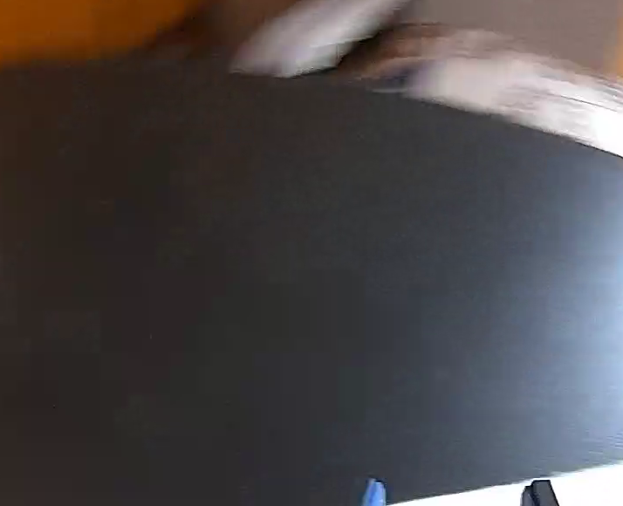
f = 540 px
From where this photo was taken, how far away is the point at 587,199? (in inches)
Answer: 12.6 in, roughly.
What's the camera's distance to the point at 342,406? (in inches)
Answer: I'd estimate 8.3 in.
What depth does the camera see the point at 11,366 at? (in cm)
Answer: Roughly 22.9 cm from the viewpoint.
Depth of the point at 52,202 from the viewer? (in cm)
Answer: Depth: 31.7 cm.
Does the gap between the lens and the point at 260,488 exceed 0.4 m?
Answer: no
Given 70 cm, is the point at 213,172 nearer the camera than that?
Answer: yes
